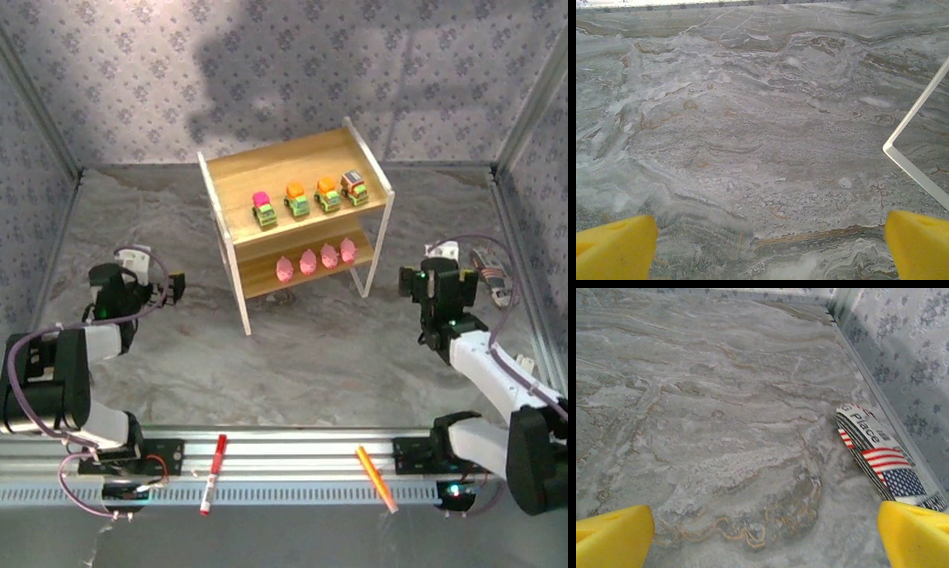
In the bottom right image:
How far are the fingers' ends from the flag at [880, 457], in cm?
Approximately 18.2 centimetres.

